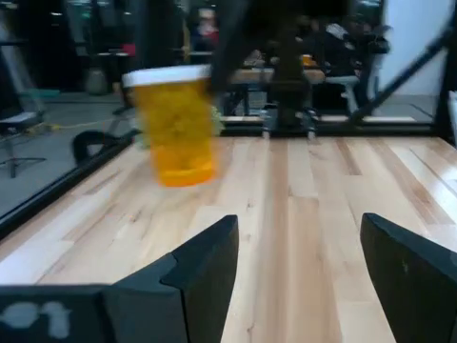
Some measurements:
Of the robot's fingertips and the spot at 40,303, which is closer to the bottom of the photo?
the spot at 40,303

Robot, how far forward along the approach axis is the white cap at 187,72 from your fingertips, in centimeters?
7.8cm

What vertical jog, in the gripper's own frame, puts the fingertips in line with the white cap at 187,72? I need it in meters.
up: 0.050m

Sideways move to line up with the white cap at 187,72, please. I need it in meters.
left: 0.057m

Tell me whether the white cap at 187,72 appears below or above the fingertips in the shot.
above

